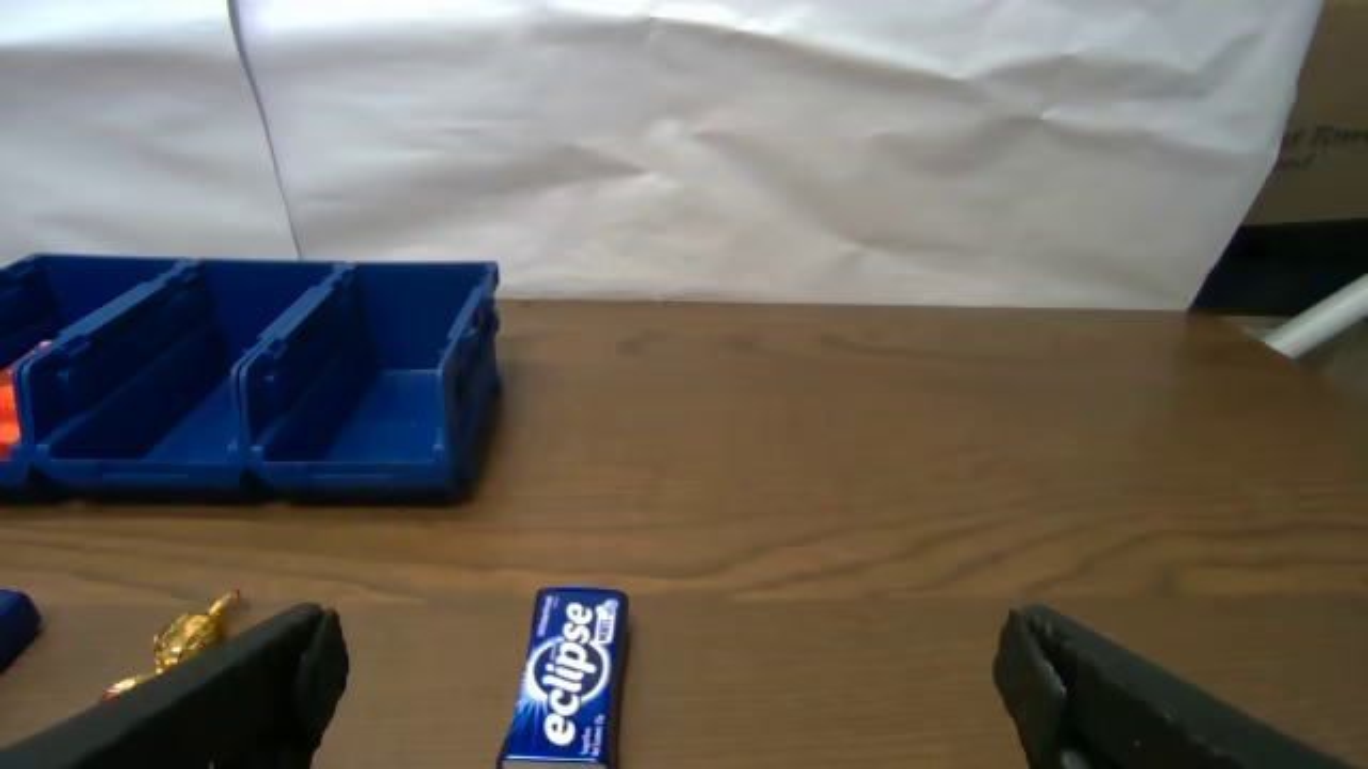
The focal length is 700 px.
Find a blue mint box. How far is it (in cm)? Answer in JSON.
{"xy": [563, 733], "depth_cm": 24.2}
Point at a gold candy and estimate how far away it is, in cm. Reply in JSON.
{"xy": [197, 631], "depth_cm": 28.6}
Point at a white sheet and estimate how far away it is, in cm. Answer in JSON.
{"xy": [135, 150], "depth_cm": 54.0}
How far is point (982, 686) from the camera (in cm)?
28.9
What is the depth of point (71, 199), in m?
0.560
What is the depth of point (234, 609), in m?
0.309
